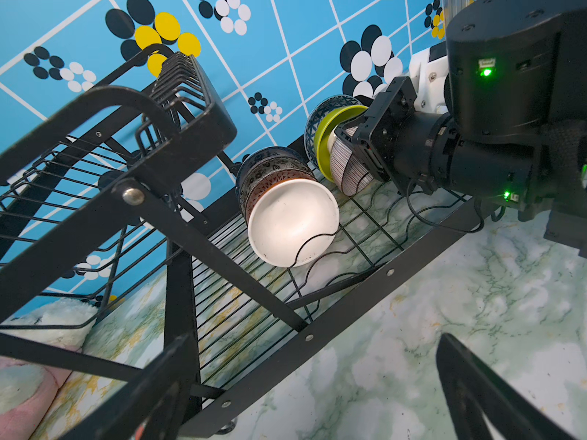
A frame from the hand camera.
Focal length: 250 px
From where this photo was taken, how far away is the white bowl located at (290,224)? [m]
0.356 m
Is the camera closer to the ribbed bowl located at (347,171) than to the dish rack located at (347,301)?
no
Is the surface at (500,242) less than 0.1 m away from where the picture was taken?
no
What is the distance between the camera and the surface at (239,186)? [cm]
34.8 cm
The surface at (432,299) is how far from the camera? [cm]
25.2 cm
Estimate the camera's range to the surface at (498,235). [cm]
25.3 cm
